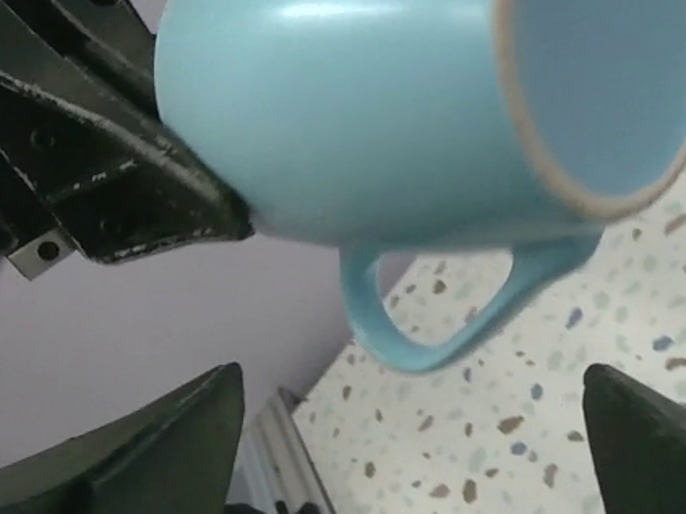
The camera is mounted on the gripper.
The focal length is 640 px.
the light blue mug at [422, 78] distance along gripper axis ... 0.5 centimeters
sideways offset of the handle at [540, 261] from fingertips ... 2.6 centimeters to the right
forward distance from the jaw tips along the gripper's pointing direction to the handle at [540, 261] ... 0.5 centimeters
